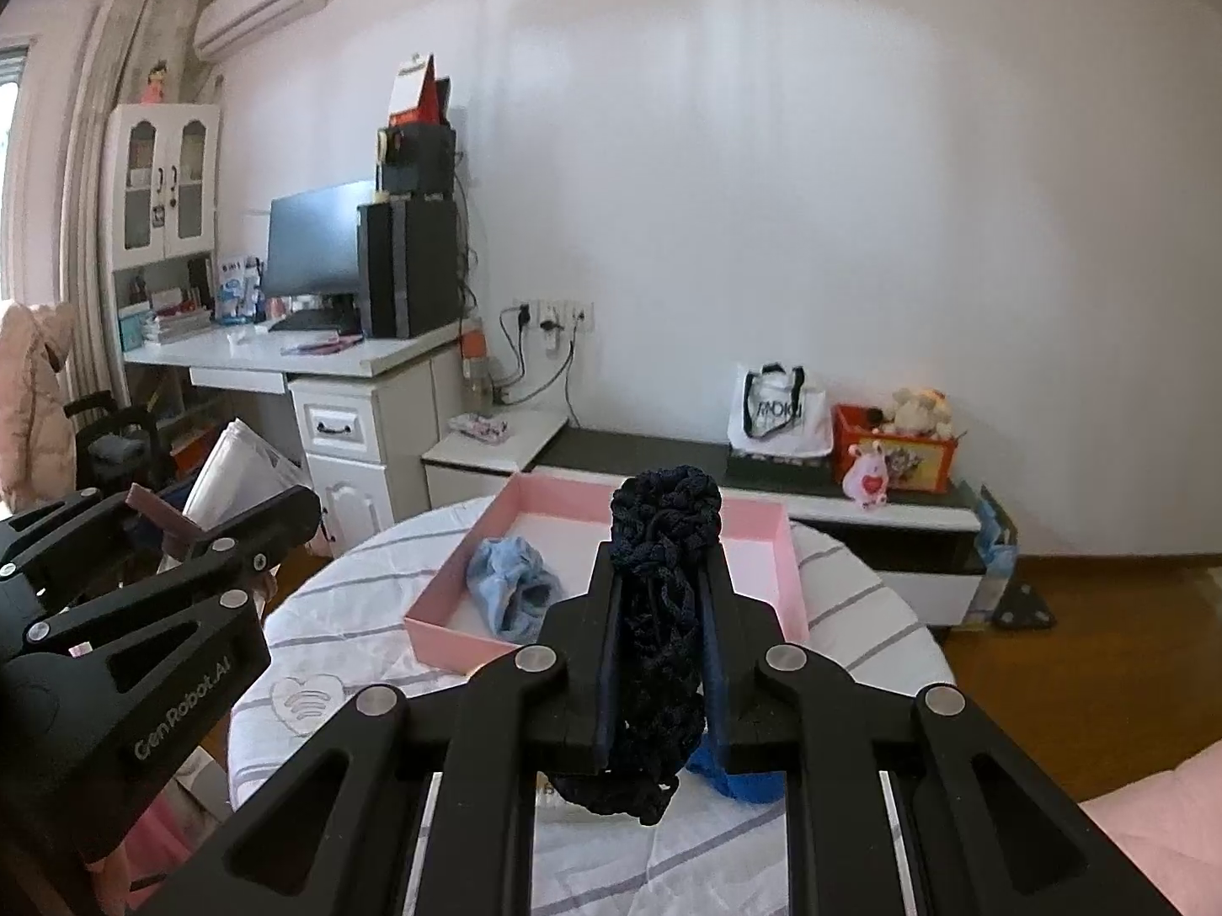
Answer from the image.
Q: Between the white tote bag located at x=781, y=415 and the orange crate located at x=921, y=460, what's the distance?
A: Roughly 0.45 meters
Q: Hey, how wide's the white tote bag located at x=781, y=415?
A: Roughly 0.29 meters
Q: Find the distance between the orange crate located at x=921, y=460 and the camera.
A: Roughly 1.38 meters
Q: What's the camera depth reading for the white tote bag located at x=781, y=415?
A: Roughly 1.47 meters
